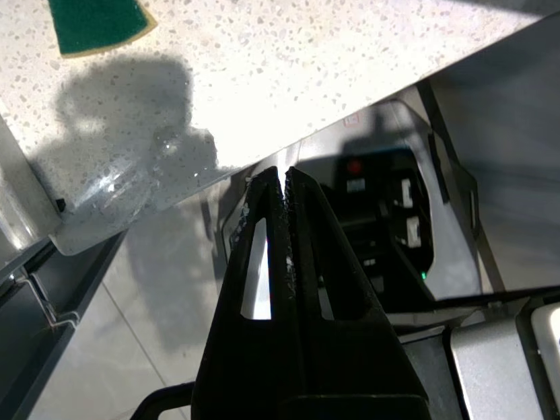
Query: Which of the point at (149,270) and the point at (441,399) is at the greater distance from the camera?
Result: The point at (149,270), by depth.
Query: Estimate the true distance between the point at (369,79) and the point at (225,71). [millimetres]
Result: They're about 99 mm apart.
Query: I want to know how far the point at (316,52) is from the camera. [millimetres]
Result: Close to 290 mm.
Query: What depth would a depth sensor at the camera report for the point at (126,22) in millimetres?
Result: It's roughly 253 mm from the lens.
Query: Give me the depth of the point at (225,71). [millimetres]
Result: That's 280 mm.
